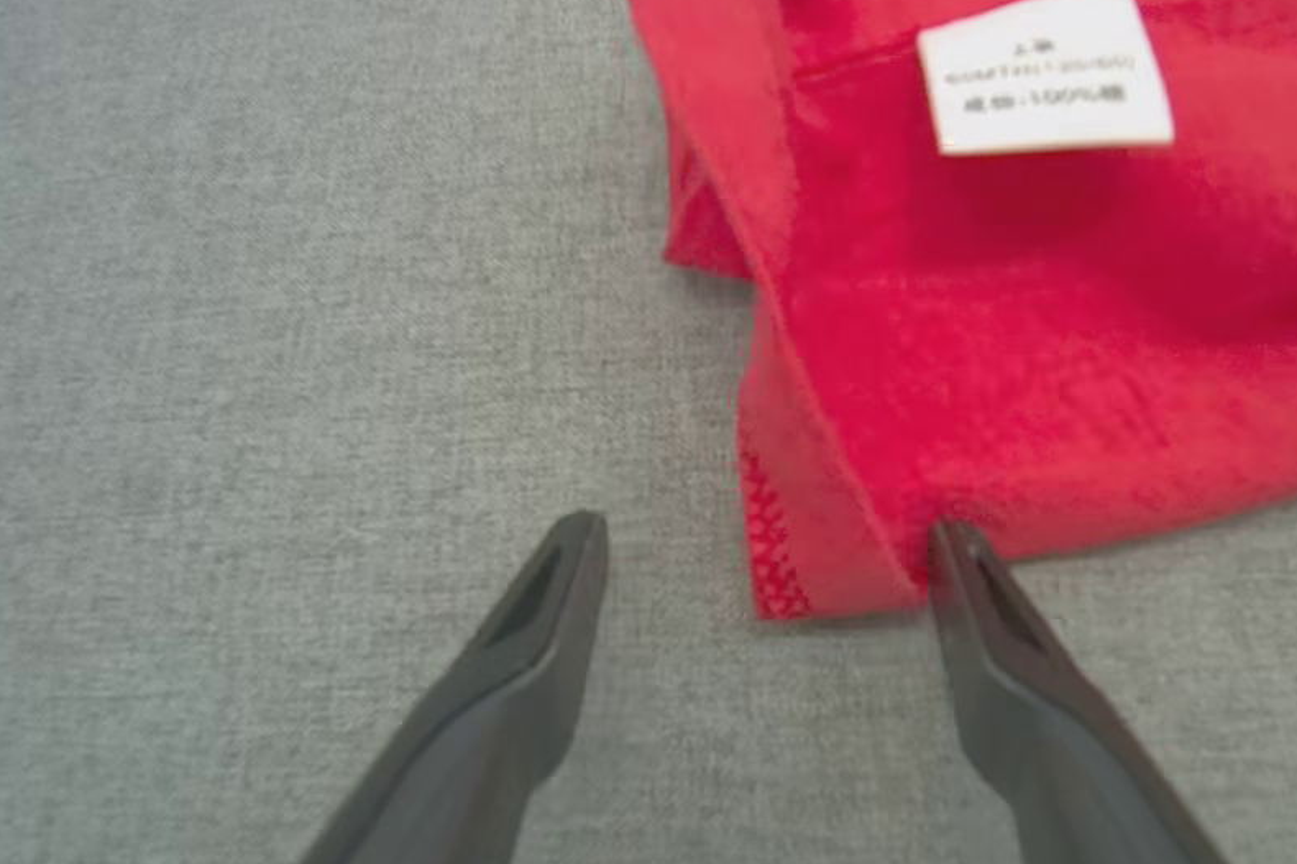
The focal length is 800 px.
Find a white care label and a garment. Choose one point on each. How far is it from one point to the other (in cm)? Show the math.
White care label: at (1040, 69), depth ≈ 9.6 cm
Garment: at (1097, 344), depth ≈ 10.9 cm
Offset in the image plane ≈ 3.3 cm
Depth offset = 10.9 − 9.6 = 1.3 cm
Straight-line distance = √(offset in the image plane² + depth offset²) = √(3.3² + 1.3²) = 3.5 cm
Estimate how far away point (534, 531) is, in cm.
11.5
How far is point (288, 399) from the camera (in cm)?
12.6
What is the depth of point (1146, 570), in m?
0.108
